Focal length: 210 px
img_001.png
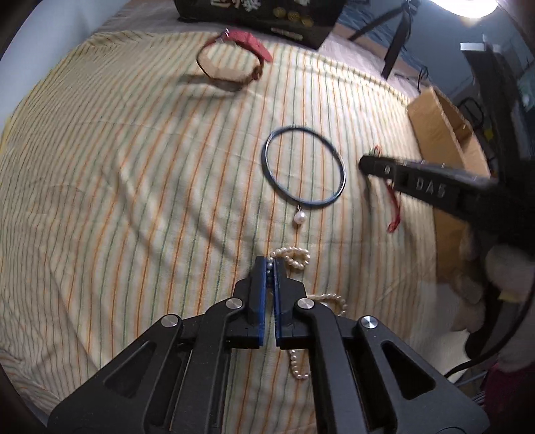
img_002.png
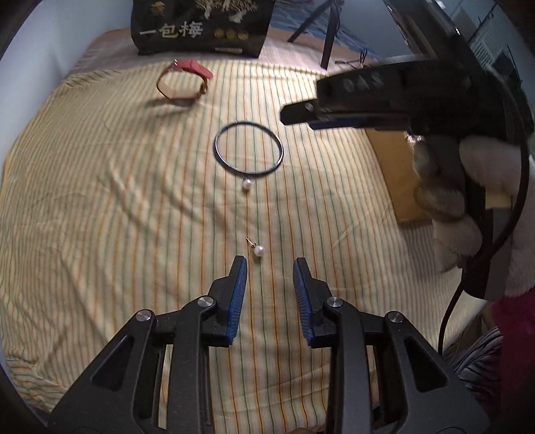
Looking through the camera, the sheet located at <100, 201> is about 0.139 m away.
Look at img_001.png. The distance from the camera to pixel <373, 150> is 0.181 m.
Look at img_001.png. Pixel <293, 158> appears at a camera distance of 0.152 m.
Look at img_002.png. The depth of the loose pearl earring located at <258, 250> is 0.160 m.
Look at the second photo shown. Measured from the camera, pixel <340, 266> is 0.174 m away.
